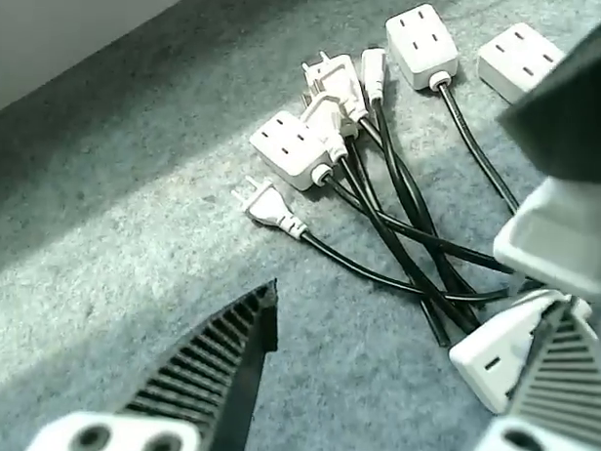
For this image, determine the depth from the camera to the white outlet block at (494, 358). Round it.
Roughly 17 cm.
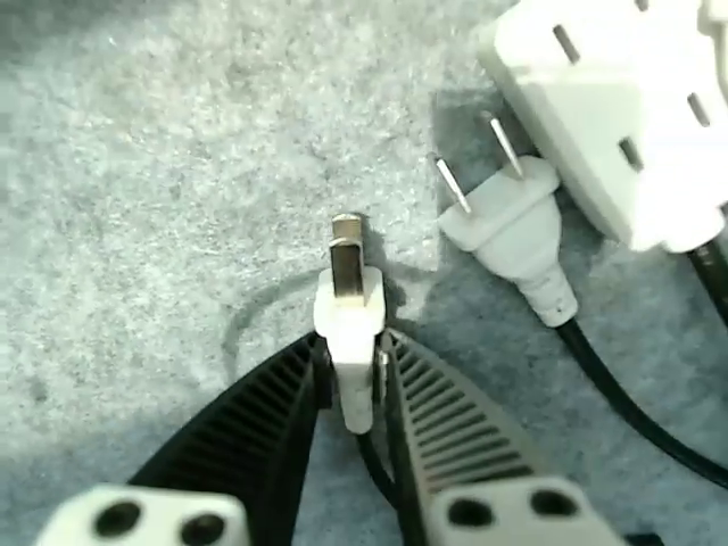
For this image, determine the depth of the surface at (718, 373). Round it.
Roughly 13 cm.
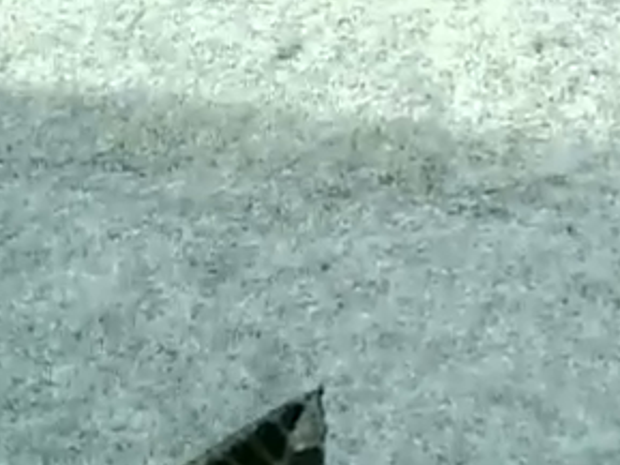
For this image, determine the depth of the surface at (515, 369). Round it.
Roughly 19 cm.
